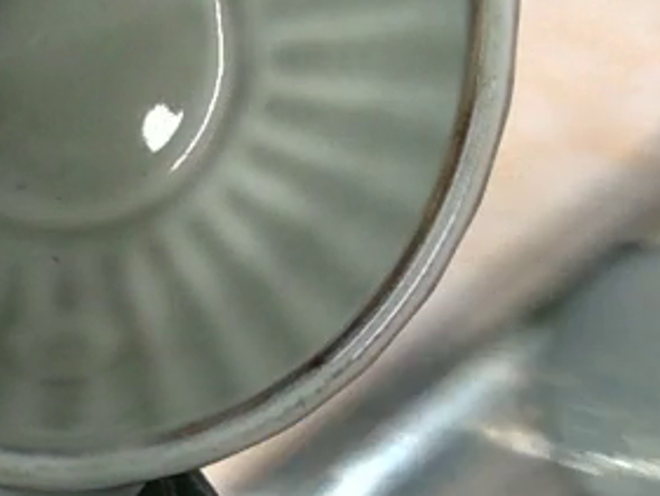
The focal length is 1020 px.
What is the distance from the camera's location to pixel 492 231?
0.395 meters

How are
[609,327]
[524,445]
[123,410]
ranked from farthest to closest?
[524,445], [609,327], [123,410]

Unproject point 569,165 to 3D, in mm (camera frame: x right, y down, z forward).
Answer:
(84, -30, 403)

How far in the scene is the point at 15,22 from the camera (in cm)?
13.6

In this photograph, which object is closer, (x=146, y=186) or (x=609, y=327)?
(x=146, y=186)

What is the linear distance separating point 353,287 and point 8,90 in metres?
0.057

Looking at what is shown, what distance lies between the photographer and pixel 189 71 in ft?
0.471

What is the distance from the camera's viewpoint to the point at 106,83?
141 millimetres

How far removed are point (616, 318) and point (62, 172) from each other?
10.02 inches

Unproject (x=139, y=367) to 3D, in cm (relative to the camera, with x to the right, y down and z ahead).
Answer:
(-2.3, 1.4, 12.1)

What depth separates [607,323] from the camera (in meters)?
0.363

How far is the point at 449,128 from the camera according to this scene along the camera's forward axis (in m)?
0.118

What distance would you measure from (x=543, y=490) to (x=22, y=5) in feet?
0.998

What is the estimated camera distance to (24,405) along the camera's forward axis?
11.2 centimetres

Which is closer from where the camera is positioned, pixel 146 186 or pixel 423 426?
pixel 146 186

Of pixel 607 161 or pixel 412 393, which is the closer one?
pixel 412 393

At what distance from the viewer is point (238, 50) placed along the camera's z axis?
14.3 cm

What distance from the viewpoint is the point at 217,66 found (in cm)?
14.4

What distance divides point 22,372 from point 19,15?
0.051 m

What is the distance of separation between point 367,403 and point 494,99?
272 mm

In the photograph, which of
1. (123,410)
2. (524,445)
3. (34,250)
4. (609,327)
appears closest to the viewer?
(123,410)

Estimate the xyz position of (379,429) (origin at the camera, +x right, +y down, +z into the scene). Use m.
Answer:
(0.016, 0.065, 0.377)

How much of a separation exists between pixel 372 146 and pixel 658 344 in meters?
0.223
